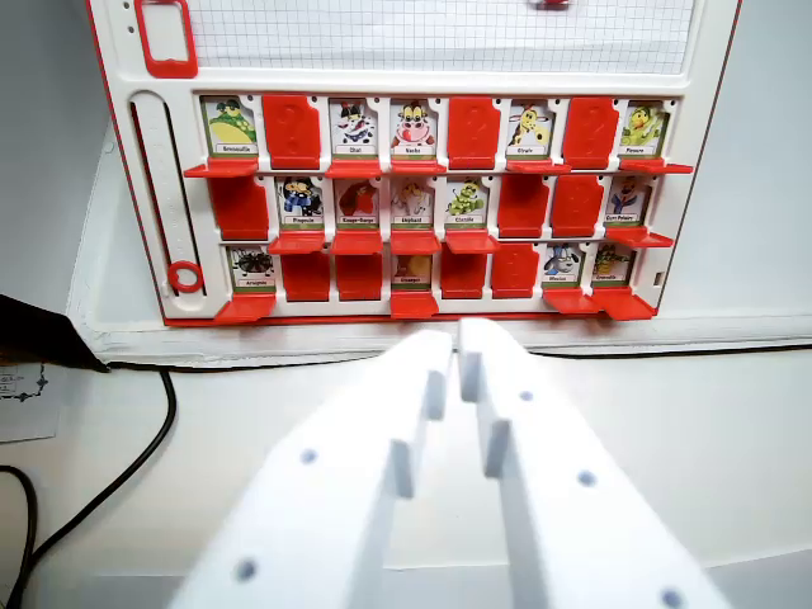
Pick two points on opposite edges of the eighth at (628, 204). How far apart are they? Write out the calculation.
True size ~ 2.3 cm
Edges: (608, 201), (645, 207)
Size in the image = sqrt((645 - 608)**2 + (207 - 201)**2) = 37 px
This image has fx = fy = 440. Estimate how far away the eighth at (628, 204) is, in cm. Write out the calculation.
Distance = focal length * true size / size in the image = 440 * 2.3 / 37 = 27.4 cm
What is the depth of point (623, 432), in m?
0.278
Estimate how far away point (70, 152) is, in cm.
28.4
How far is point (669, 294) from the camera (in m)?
0.295
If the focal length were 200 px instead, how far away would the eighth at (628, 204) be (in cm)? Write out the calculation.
Distance = focal length * true size / size in the image = 200 * 2.3 / 37 = 12.4 cm
